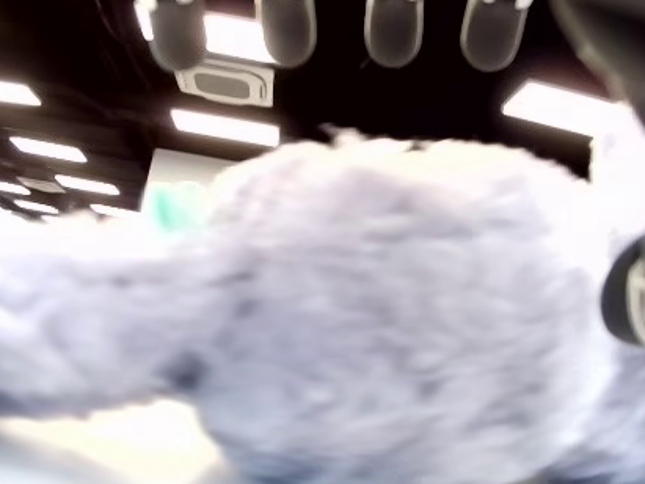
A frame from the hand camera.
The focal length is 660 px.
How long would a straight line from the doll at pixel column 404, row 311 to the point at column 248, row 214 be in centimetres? 3.6
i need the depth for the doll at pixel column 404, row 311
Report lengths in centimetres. 11.6
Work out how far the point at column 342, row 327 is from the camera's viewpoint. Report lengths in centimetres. 11.7
